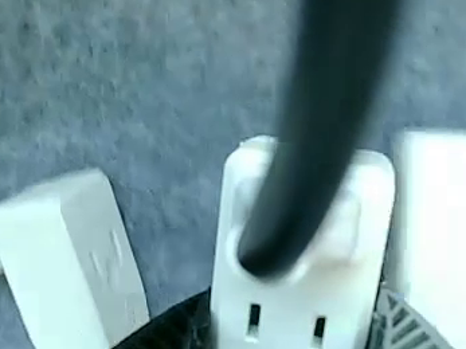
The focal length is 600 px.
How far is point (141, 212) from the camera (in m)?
0.17
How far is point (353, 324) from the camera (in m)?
0.11
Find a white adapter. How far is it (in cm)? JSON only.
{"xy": [290, 332], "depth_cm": 11.6}
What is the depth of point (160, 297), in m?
0.17
